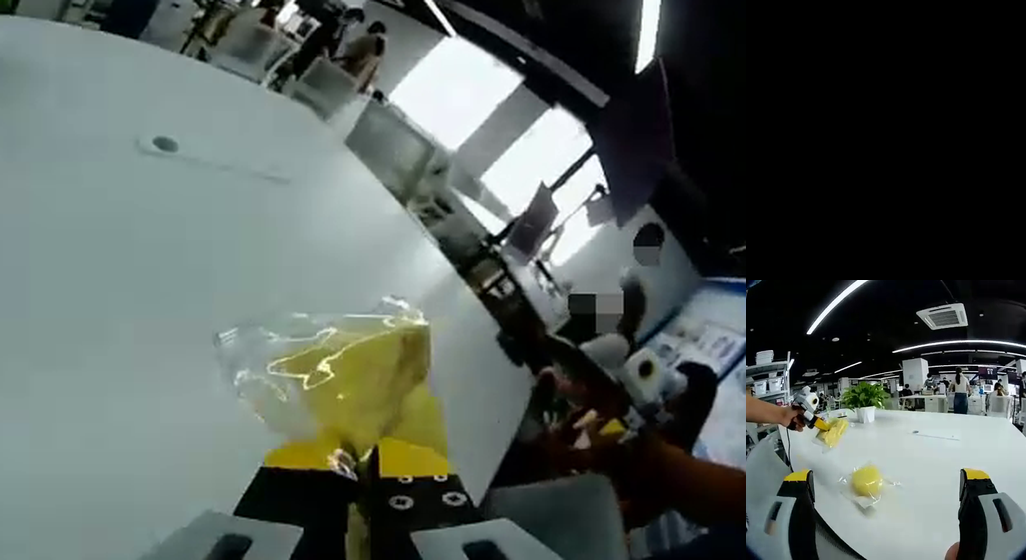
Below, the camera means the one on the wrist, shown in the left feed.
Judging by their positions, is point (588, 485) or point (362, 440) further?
point (588, 485)

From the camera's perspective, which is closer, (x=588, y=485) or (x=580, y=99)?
(x=588, y=485)

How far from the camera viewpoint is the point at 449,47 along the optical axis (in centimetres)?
404.0

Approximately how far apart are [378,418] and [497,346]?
0.671m

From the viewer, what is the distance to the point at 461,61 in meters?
4.006

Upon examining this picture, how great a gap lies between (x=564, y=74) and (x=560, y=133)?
0.860 metres

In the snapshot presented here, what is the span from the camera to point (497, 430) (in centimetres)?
47.7

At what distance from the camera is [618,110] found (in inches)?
23.24

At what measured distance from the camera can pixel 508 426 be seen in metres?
0.512

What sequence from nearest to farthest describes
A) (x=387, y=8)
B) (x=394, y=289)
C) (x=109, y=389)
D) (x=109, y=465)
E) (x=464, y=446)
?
1. (x=109, y=465)
2. (x=109, y=389)
3. (x=464, y=446)
4. (x=394, y=289)
5. (x=387, y=8)

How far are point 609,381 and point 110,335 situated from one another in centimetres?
54.4

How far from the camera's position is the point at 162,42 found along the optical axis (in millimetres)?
1882

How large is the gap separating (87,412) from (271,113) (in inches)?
31.49

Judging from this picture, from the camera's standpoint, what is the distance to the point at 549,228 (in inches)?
41.64

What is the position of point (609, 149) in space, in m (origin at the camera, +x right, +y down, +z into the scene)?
(0.610, -0.327, 0.687)

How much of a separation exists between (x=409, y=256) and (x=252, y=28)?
6.688 feet

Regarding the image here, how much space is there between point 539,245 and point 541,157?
3.287 m

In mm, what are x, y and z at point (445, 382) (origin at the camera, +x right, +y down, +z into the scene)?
(102, 146, 470)

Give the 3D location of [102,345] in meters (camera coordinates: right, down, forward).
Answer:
(-0.188, 0.047, 0.184)

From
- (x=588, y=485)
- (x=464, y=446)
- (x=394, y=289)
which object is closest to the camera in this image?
(x=588, y=485)

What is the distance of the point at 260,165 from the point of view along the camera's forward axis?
52.8cm

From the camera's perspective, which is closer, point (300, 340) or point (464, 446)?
point (300, 340)

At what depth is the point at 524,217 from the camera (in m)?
0.902
